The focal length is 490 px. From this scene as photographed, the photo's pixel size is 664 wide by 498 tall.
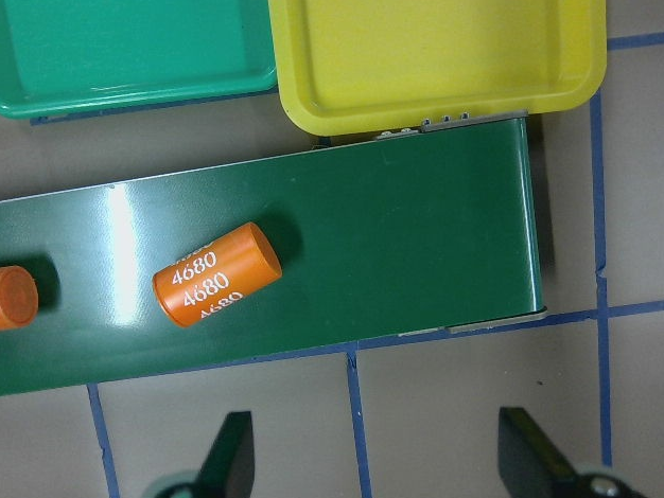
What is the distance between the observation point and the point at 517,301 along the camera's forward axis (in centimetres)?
38.3

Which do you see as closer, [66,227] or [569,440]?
[66,227]

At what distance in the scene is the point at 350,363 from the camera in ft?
1.532

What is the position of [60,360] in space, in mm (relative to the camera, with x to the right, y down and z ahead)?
(-214, 89, 391)

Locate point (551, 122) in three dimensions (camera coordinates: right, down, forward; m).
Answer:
(0.192, -0.111, 0.431)

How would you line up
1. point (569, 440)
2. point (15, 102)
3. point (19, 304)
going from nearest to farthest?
point (19, 304)
point (15, 102)
point (569, 440)

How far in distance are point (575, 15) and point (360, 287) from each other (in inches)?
11.25

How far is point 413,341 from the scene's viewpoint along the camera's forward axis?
1.524 ft

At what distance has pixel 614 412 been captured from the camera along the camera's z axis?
1.574ft

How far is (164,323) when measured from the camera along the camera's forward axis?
15.26 inches

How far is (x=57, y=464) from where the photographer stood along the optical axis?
1.582 feet

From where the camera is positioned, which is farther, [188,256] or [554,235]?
[554,235]

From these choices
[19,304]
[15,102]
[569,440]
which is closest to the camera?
[19,304]

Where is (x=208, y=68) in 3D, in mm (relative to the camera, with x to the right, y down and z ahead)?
(-105, -154, 420)

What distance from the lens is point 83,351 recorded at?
39.0cm

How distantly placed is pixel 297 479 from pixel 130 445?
0.165 metres

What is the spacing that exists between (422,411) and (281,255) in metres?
0.221

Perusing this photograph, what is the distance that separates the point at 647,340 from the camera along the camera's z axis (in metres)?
0.467

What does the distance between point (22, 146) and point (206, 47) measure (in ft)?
0.600

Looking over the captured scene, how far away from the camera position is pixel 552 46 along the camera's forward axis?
0.418 meters

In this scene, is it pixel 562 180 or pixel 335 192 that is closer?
pixel 335 192

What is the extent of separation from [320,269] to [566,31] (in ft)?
0.941

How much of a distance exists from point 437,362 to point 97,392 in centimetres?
32.4
